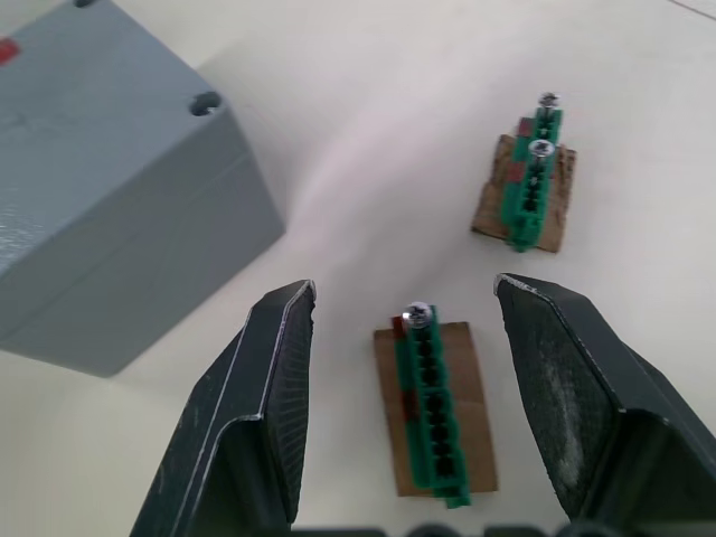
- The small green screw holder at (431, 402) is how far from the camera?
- 105 mm.
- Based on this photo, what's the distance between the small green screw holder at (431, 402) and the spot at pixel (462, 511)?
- 28 mm.
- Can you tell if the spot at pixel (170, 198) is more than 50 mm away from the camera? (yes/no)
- Yes.
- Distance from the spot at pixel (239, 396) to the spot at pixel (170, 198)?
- 58 mm.
